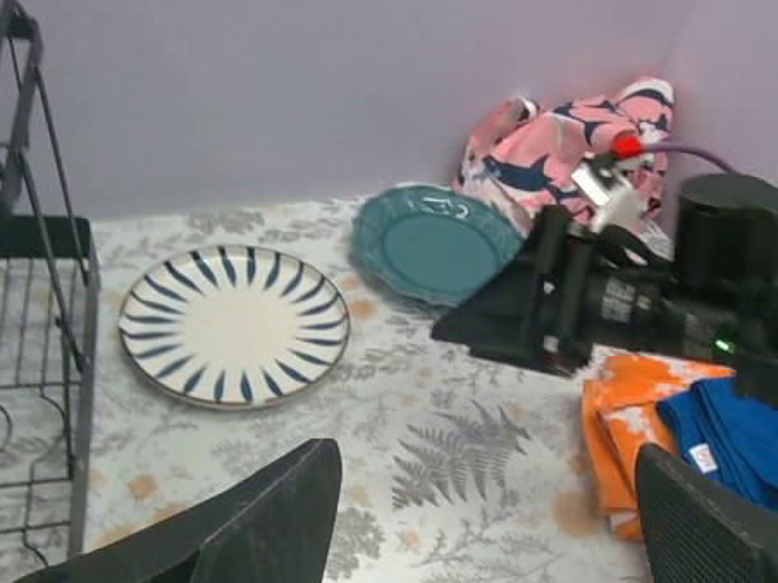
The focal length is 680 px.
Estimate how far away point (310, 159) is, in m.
0.78
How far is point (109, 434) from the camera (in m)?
0.54
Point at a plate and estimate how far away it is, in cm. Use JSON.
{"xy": [233, 327], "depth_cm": 63.3}
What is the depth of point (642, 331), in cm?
43.7
